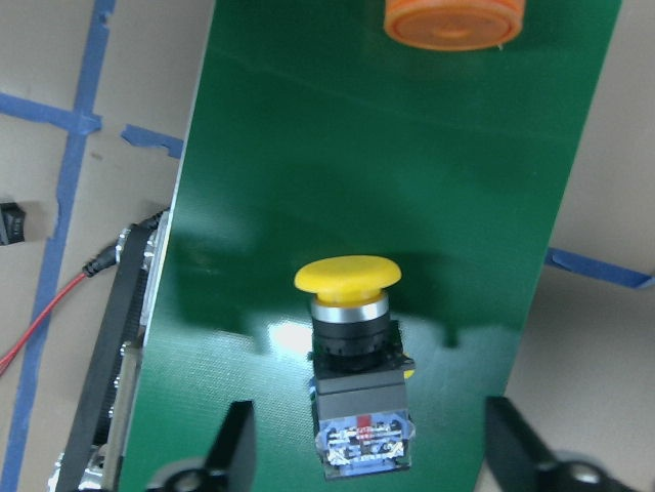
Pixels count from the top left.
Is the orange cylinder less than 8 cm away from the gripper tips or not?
No.

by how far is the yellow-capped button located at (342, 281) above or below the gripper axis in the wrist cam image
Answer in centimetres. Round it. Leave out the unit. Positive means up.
+5

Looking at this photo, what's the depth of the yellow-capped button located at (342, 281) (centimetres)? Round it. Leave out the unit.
16

